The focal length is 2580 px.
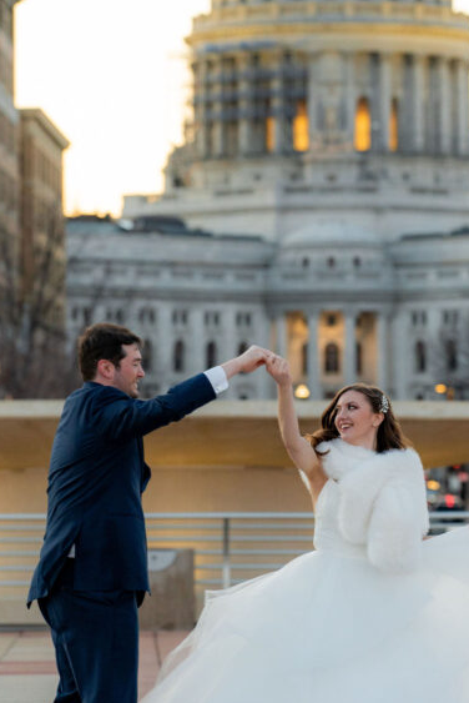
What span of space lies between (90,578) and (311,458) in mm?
1127

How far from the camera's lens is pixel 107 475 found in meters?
10.8

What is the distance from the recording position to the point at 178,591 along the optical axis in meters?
25.7

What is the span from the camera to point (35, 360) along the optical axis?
75845 mm

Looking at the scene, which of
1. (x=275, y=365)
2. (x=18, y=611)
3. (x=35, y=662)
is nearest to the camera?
(x=275, y=365)

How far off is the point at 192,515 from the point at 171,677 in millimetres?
15024

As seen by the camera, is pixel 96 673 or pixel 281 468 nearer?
pixel 96 673

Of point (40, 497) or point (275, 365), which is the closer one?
point (275, 365)

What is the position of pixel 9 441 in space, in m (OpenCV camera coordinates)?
(-2.51, 1.00, 28.85)

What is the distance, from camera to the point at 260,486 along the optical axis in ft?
103

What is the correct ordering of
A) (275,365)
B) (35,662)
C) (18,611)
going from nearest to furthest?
(275,365)
(35,662)
(18,611)

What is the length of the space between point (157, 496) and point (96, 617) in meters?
20.8

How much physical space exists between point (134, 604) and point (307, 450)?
992 mm

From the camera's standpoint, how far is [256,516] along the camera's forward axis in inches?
1021

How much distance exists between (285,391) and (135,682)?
138 centimetres

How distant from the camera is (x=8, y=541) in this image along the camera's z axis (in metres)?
29.8

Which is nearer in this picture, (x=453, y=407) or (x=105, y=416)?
(x=105, y=416)

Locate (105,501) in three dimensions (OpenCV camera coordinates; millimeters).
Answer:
(-537, 622, 10752)

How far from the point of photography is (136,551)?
10761 millimetres

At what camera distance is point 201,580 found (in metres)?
30.5

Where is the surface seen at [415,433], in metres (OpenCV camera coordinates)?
(2.05, 0.93, 29.19)

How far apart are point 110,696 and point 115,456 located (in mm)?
990

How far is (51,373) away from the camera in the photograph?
250 ft
